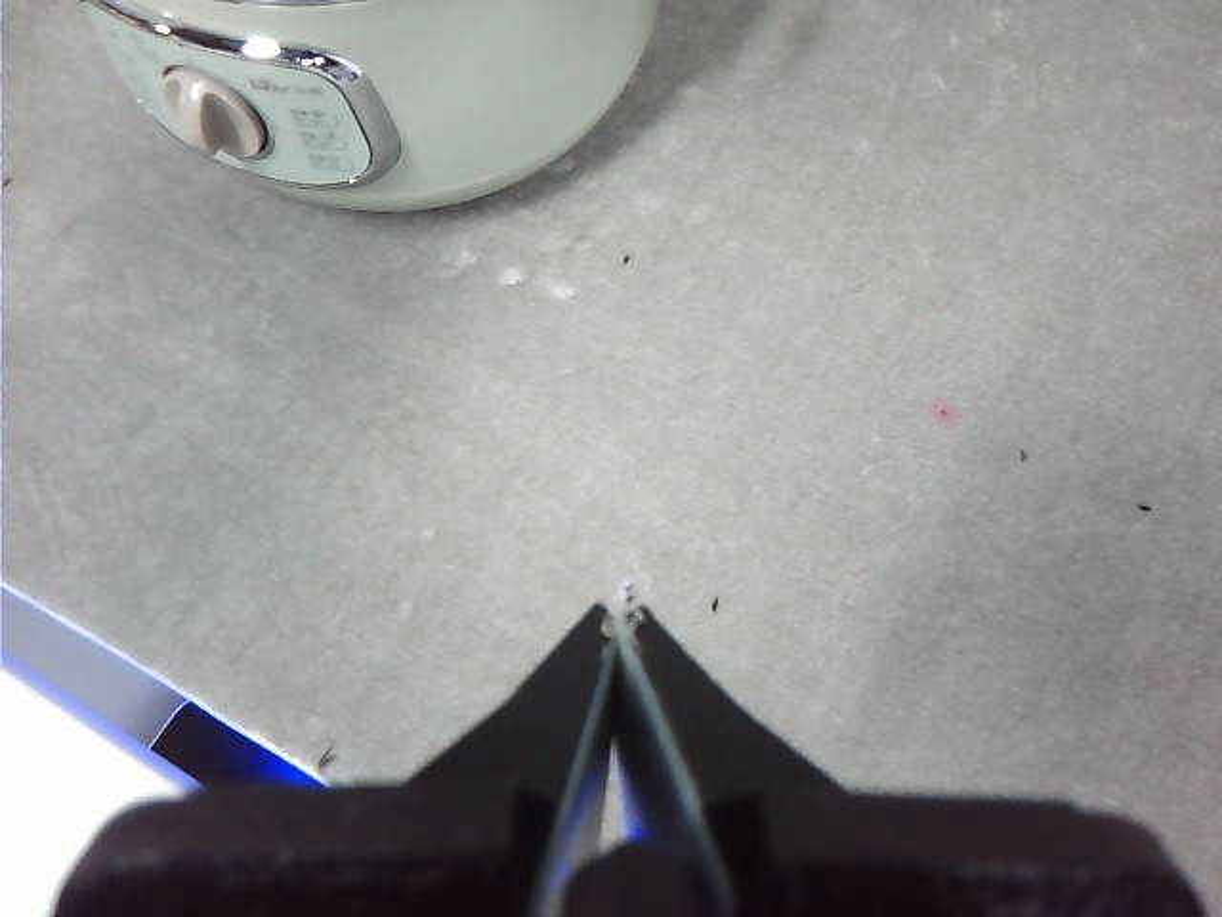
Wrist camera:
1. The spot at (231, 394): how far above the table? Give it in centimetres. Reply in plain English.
It's 0.0 centimeters up.
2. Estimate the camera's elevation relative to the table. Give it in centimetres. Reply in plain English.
It's 35.1 centimeters up.
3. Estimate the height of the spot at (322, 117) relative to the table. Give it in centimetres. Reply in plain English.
It's 9.0 centimeters up.
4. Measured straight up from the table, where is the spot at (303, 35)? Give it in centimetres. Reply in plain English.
It's 11.8 centimeters up.
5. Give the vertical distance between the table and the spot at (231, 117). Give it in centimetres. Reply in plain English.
It's 8.7 centimeters up.
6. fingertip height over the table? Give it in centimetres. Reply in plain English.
The tips are 21.6 centimeters up.
